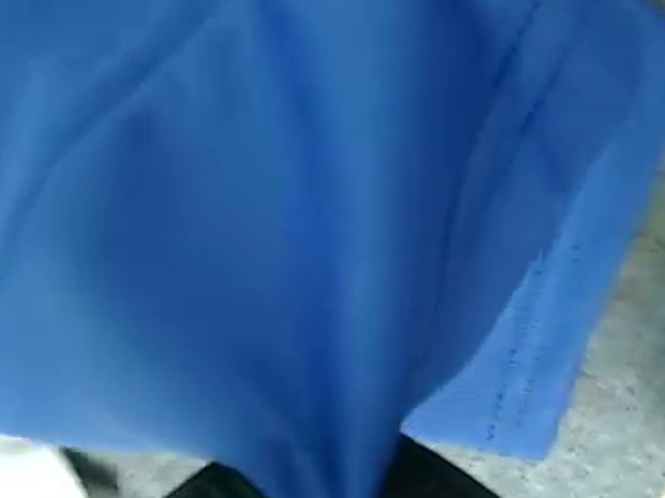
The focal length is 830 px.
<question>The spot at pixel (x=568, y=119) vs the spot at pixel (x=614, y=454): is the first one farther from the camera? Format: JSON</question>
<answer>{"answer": false}</answer>
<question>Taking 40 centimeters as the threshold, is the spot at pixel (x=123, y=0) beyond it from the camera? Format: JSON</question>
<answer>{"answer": false}</answer>
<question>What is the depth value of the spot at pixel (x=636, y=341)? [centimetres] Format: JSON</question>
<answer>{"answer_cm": 19.8}</answer>
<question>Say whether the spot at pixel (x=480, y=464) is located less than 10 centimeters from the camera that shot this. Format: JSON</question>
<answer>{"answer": false}</answer>
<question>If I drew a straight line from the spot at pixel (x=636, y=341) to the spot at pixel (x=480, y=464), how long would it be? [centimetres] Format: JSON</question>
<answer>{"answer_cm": 5.0}</answer>
